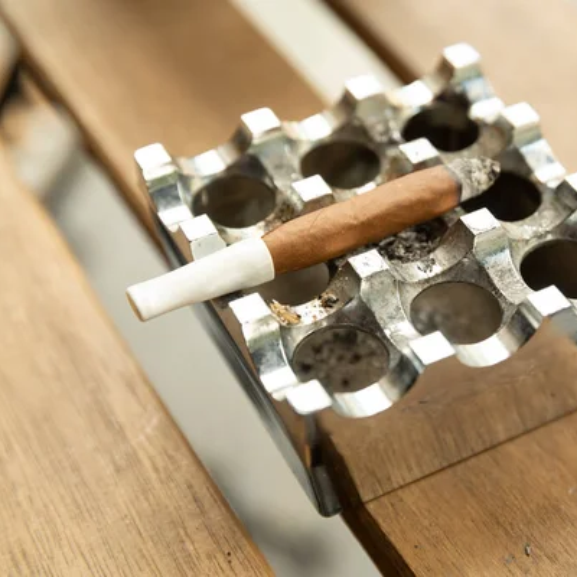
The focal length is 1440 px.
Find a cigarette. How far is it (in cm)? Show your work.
Location: (316, 237)
Opposite edges: (131, 306), (498, 168)
Apparent size = sqrt((498 - 131)^2 + (306 - 168)^2) = 392 px
Actual size ≈ 8.8 cm
Distance from the camera = focal length * actual size / apparent size = 1440 * 8.8 / 392 = 32.3 cm
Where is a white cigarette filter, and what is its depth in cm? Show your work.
Location: (204, 279)
Opposite edges: (131, 305), (270, 256)
Apparent size = sqrt((270 - 131)^2 + (305 - 256)^2) = 147 px
Actual size ≈ 3.2 cm
Distance from the camera = focal length * actual size / apparent size = 1440 * 3.2 / 147 = 31.3 cm
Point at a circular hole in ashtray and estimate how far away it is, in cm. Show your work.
Location: (341, 358)
Opposite edges: (292, 358), (388, 359)
Apparent size = sqrt((388 - 292)^2 + (359 - 358)^2) = 96 px
Actual size ≈ 2.4 cm
Distance from the camera = focal length * actual size / apparent size = 1440 * 2.4 / 96 = 36.0 cm
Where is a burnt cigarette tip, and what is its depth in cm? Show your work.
Location: (475, 175)
Opposite edges: (456, 178), (501, 169)
Apparent size = sqrt((501 - 456)^2 + (178 - 169)^2) = 46 px
Actual size ≈ 1.1 cm
Distance from the camera = focal length * actual size / apparent size = 1440 * 1.1 / 46 = 34.4 cm
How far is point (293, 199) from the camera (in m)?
0.340
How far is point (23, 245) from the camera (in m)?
0.387
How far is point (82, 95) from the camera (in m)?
0.435
